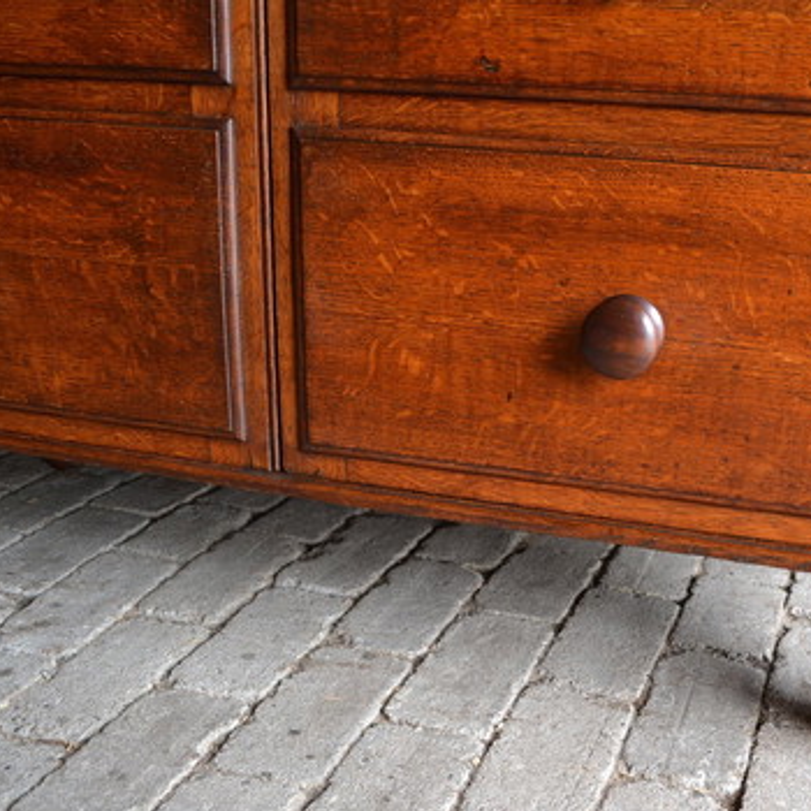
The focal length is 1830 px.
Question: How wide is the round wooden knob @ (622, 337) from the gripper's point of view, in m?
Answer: Roughly 0.063m.

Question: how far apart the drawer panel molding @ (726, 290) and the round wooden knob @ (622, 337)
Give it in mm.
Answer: They're about 90mm apart.

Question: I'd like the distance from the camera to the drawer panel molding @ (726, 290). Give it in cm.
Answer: Depth: 143.8cm.

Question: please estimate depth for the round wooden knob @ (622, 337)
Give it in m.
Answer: Looks like 1.440m.

